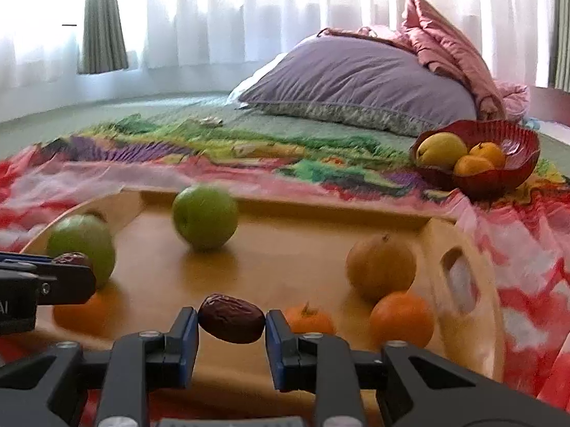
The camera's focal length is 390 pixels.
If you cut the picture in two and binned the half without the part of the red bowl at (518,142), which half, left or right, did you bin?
left
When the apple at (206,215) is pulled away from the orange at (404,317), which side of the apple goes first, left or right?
left
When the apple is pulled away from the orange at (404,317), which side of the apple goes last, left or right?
right
